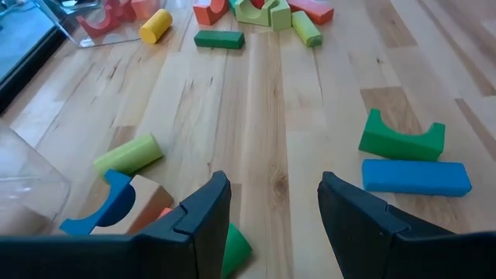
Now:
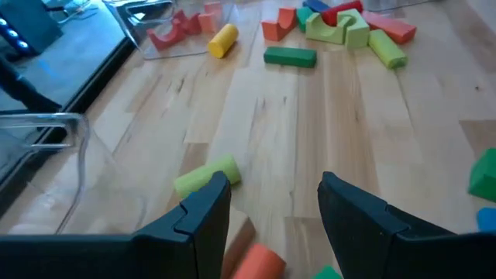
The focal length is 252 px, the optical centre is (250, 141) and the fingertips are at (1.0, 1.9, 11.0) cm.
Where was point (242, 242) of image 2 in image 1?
[156, 207]
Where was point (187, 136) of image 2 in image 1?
[116, 120]
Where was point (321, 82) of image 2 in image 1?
[247, 62]
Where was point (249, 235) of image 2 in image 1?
[165, 202]
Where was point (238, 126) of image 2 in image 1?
[165, 108]
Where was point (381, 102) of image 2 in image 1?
[297, 77]
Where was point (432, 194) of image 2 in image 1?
[329, 153]
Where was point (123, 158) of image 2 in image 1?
[47, 147]
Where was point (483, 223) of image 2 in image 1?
[367, 173]
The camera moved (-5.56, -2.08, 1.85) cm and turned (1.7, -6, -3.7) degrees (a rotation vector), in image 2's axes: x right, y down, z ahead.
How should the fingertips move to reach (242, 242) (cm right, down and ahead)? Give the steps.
Same point in image 1: (156, 207)
Lens distortion: small
Corrected for the turn = (156, 207) rotated by (-1.7, 6, 3.7) degrees = (180, 207)
Shift in x = 180 - 242 = -62 px
Pixels from centre = 180 - 250 = -70 px
Depth = (focal length * move right - pixels from centre * move ahead) / shift = (252 * (-5.56) - (-70) * 1.85) / (-62) = (-1401.12 - (-129.5)) / (-62) = -1271.62 / (-62) = 20.5 cm
Right of the camera = (x - centre x) * depth / focal length = (242 - 250) * 20.5 / 252 = -0.7 cm
Down from the camera = (y - centre y) * depth / focal length = (242 - 141) * 20.5 / 252 = 8.2 cm
From the fingertips = (right, down, depth) - fingertips = (-0.7, 8.2, 20.5) - (1.0, 1.9, 11.0) = (-1.7, 6.3, 9.5) cm
If I closed now, would that point be between the fingertips? no
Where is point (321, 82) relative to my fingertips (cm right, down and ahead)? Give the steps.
Same point in image 1: (247, 62)
Lens distortion: small
Corrected for the turn = (247, 62) rotated by (-1.7, 6, 3.7) degrees = (278, 71)
Shift in x = 278 - 321 = -43 px
Pixels from centre = 278 - 250 = 28 px
Depth = (focal length * move right - pixels from centre * move ahead) / shift = (252 * (-5.56) - 28 * 1.85) / (-43) = (-1401.12 - 51.8) / (-43) = -1452.92 / (-43) = 33.8 cm
Right of the camera = (x - centre x) * depth / focal length = (321 - 250) * 33.8 / 252 = 9.5 cm
Down from the camera = (y - centre y) * depth / focal length = (82 - 141) * 33.8 / 252 = -7.9 cm
From the fingertips = (right, down, depth) - fingertips = (9.5, -7.9, 33.8) - (1.0, 1.9, 11.0) = (8.5, -9.8, 22.8) cm
If I closed now, would that point be between the fingertips? no
